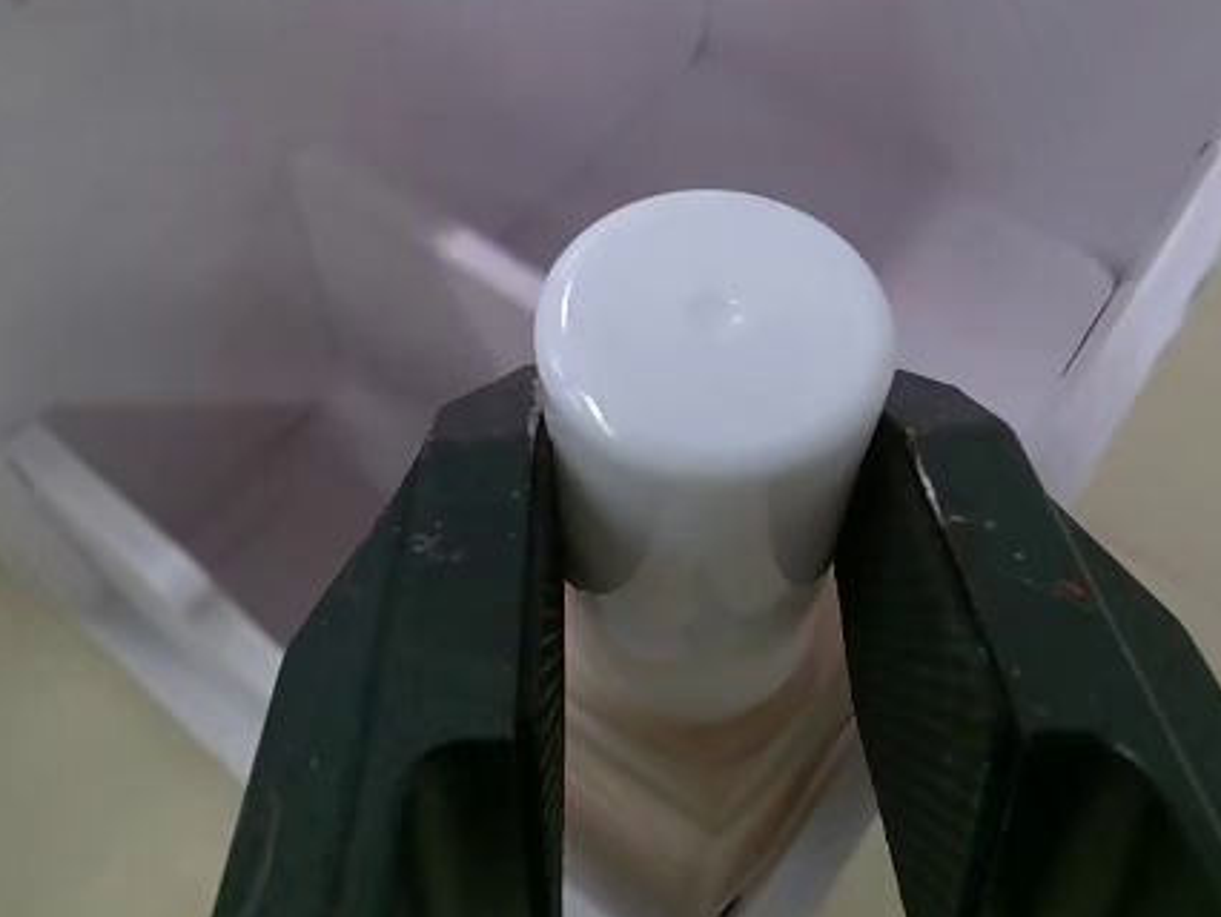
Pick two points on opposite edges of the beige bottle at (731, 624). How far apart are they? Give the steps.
Physical span ≈ 5.9 cm
Endpoints: (705, 193), (748, 882)
Apparent span = √((748 − 705)² + (882 − 193)²) = 690 px
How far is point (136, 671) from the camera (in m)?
0.182
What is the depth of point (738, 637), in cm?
8.9
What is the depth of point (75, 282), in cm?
14.0
